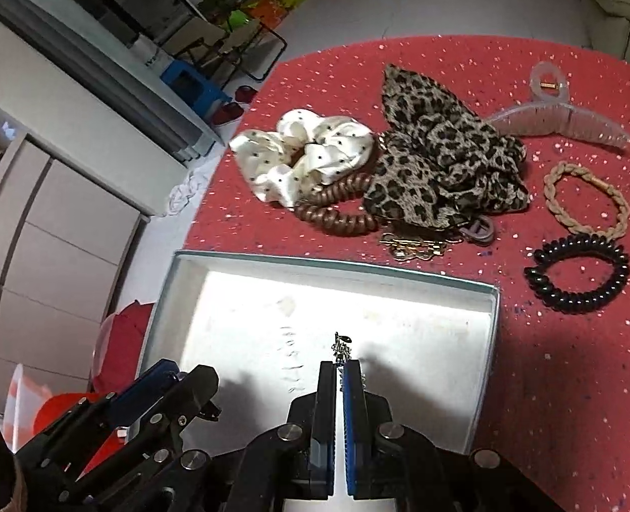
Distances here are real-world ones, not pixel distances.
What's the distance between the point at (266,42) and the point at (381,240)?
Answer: Roughly 89.3 in.
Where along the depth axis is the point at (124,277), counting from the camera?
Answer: Around 53.9 in.
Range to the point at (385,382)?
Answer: Approximately 5.6 in.
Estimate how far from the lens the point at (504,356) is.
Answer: About 4.9 in from the camera.
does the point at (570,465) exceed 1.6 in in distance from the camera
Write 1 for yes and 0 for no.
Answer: 1
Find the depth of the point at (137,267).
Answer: About 52.7 in.
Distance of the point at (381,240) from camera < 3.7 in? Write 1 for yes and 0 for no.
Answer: 0
